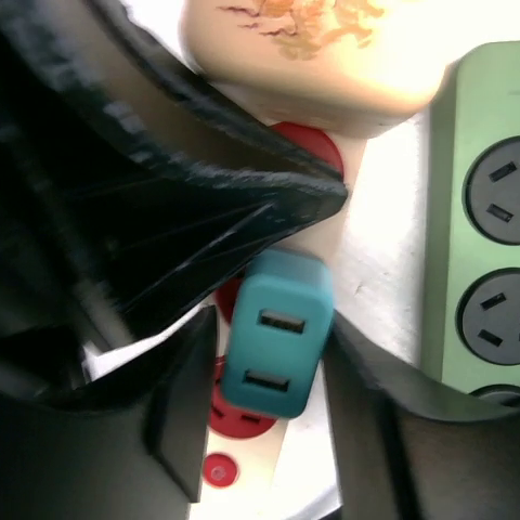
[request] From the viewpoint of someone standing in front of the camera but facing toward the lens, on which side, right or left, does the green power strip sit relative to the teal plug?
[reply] left
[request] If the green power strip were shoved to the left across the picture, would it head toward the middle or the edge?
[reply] the middle
